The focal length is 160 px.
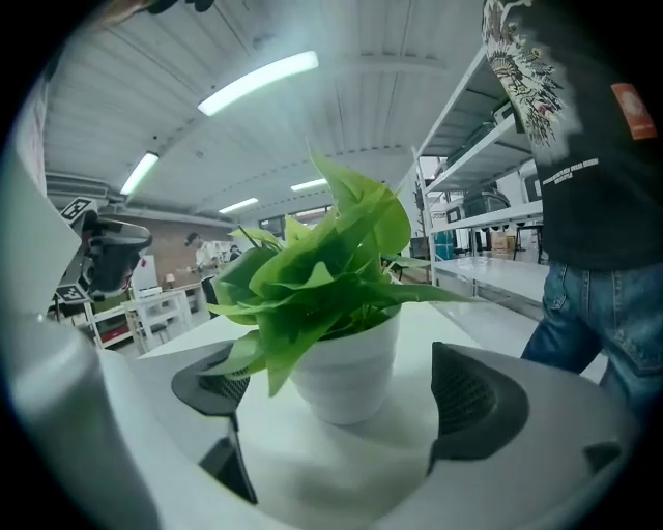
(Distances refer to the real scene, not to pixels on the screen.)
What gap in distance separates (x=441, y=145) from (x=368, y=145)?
1.988 metres

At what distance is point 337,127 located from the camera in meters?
2.141

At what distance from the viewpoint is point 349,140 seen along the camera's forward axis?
8.251ft

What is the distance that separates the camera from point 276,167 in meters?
3.061

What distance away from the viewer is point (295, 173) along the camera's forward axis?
3.367 meters

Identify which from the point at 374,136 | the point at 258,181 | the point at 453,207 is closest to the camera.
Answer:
the point at 453,207

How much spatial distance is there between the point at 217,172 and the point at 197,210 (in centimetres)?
200.0

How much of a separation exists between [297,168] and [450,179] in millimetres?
3245

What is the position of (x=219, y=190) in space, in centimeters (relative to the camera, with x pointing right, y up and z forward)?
(-307.7, 204.9, 340.1)

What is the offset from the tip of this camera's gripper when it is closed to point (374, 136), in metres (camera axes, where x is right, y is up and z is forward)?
(0.768, 2.545, 2.307)

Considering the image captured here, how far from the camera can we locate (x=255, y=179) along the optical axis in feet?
11.136

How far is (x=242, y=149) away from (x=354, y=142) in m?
2.111

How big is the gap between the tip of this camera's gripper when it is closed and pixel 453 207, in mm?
1819

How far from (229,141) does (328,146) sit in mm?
1817

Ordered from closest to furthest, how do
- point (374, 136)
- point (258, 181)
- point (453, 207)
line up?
1. point (453, 207)
2. point (374, 136)
3. point (258, 181)

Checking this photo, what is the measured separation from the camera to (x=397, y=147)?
2.777 metres

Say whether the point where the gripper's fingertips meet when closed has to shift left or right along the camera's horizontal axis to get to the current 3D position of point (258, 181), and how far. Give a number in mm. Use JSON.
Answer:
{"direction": "left", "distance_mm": 1886}

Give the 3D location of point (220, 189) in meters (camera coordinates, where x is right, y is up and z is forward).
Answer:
(-3.012, 2.051, 3.362)

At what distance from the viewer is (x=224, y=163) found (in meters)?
2.406

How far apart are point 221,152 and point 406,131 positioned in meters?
3.435

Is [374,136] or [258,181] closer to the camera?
[374,136]

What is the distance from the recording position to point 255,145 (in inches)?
86.73

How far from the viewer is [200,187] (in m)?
2.952

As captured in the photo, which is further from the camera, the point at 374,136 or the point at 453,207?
the point at 374,136

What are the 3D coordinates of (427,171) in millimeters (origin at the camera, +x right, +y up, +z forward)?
(3408, 3530, 4730)

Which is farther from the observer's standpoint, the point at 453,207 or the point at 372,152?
the point at 372,152
